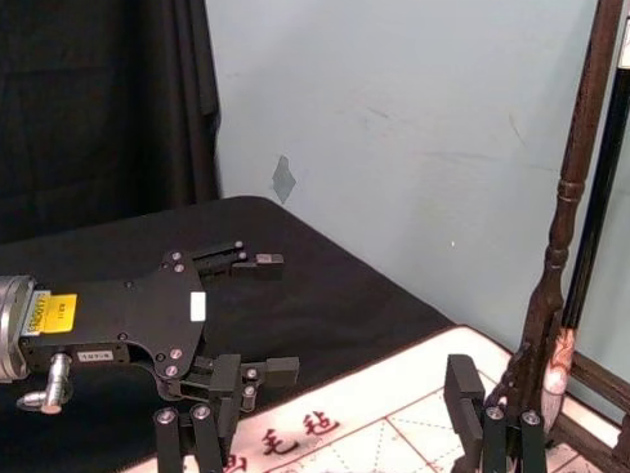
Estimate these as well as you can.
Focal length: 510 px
What's the distance to pixel (x=250, y=324) from the camera position?
[1] 29.8 cm
[2] 48.9 cm
2

what is distance of pixel (x=152, y=116) to the camera
[1] 54.7 cm
[2] 88.3 cm
2

Give me the range from the camera to pixel (x=506, y=204).
[1] 58.4 cm
[2] 41.5 cm
2

